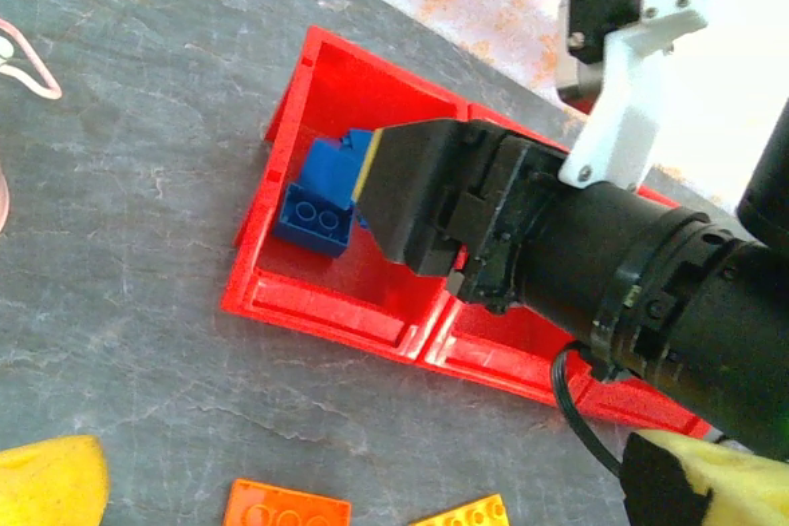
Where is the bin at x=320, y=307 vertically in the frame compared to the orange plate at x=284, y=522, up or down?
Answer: up
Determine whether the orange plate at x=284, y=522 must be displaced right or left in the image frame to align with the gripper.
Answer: right
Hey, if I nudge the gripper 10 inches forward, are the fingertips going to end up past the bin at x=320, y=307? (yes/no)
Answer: yes
